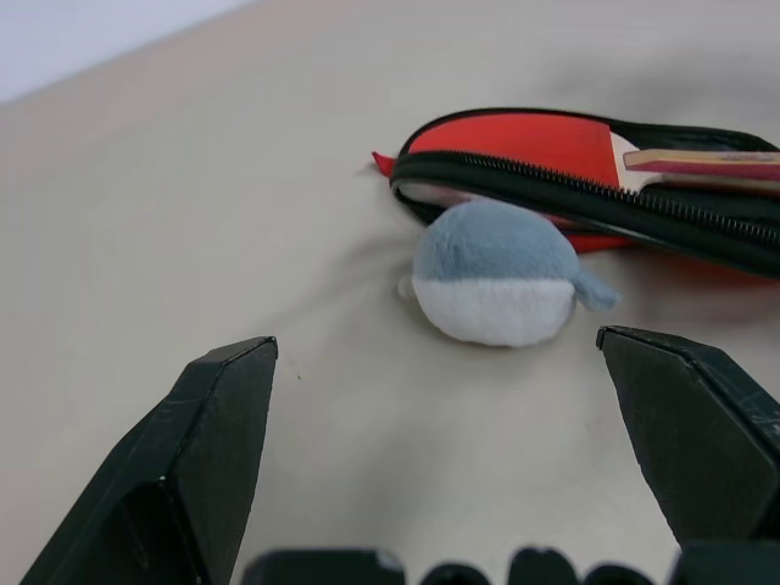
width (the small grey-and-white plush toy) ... 62 mm
